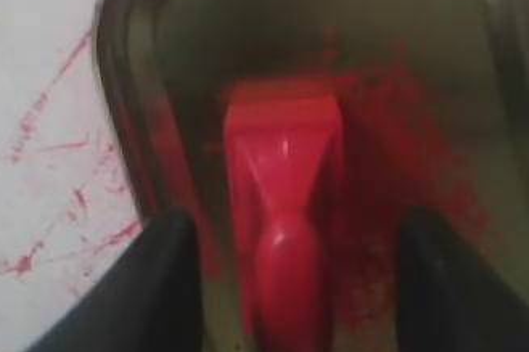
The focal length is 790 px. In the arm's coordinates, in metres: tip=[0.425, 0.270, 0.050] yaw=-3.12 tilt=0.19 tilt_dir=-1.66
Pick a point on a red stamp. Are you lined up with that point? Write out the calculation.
Red stamp: at (283, 164)
Where the gripper would land: (306, 315)
Offset right in the picture ≈ -0.004 m
Offset up in the picture ≈ 0.023 m
Picture right, in the arm's axes = (cos(yaw), sin(yaw)) = (cos(-3.12), sin(-3.12)) = (-1.000, -0.022)
Picture up, in the arm's axes = (-sin(yaw), cos(yaw)) = (0.022, -1.000)
Move = offset right × picture right + offset up × picture up = -0.004 × (-1.000, -0.022) + 0.023 × (0.022, -1.000) = (0.005, -0.023) m
New position = tip + move = (0.425, 0.270) + (0.005, -0.023) = (0.430, 0.247) m
Distance to move = √(0.005² + (-0.023)²) = 0.024 m
Lined up (within 0.02 m)? 0.024 ≥ 0.02, so no
